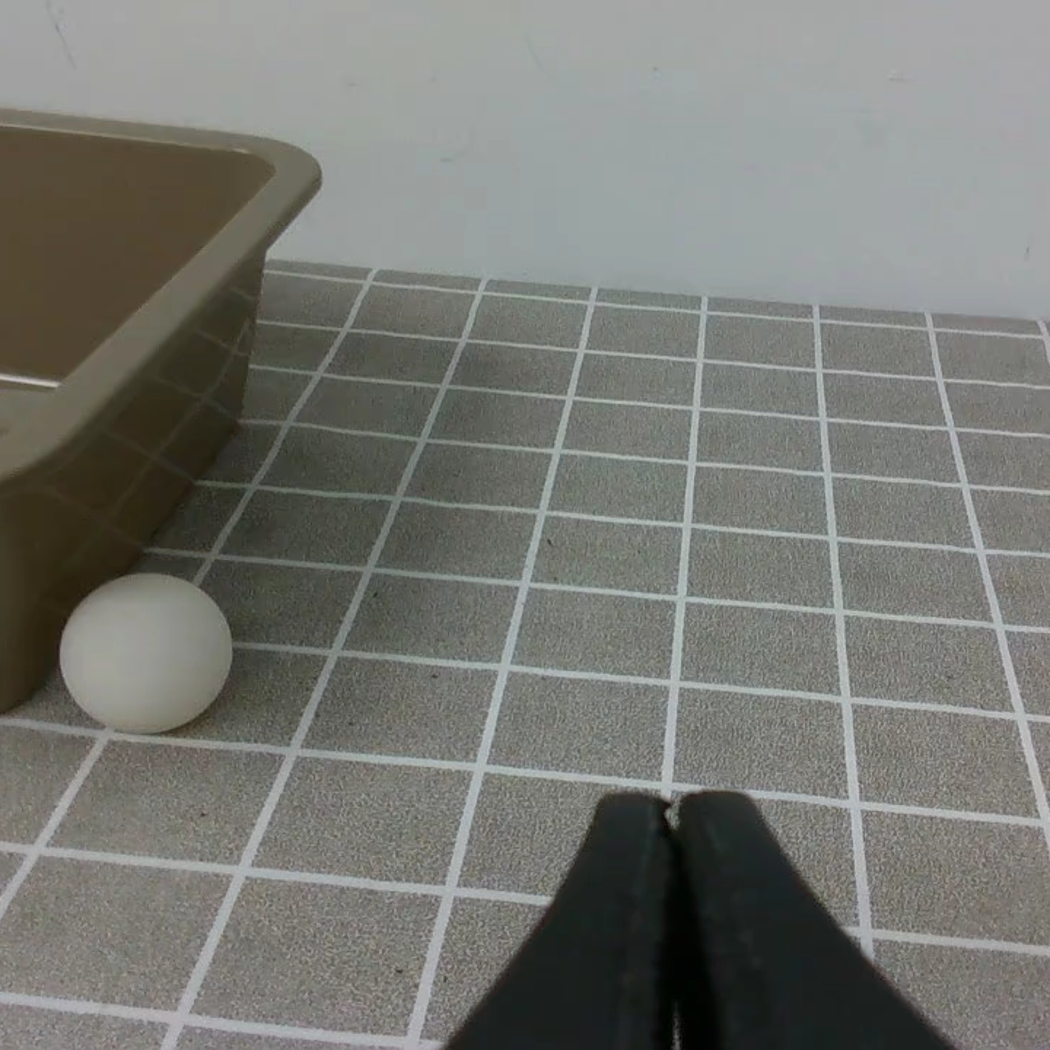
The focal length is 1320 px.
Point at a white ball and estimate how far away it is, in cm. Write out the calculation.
Pixel: (146, 643)
Edge pixels: (145, 573), (145, 732)
Size in pixels = 732 - 573 = 159 px
Physical size: about 4.0 cm
Depth = focal length * physical size / size in pixels = 1320 * 4.0 / 159 = 33.2 cm
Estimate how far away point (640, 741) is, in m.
0.347
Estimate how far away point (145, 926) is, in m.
0.296
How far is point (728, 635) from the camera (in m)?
0.384
